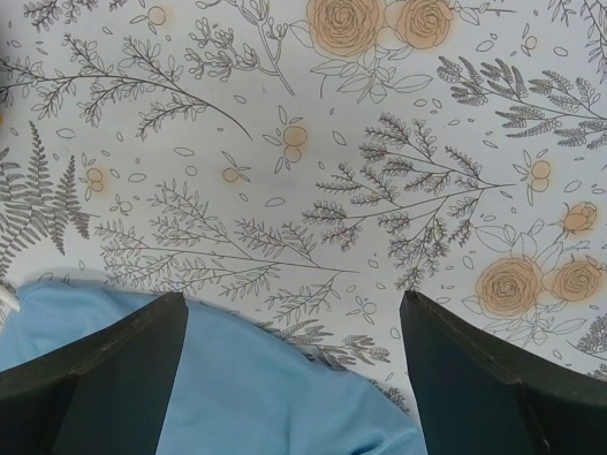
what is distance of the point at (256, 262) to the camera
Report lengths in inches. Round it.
11
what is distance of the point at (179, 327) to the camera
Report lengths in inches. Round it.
6
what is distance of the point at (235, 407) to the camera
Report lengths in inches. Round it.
11
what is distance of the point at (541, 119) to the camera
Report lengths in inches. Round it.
10
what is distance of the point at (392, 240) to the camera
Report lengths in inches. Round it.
11
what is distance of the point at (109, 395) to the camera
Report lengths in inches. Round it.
4
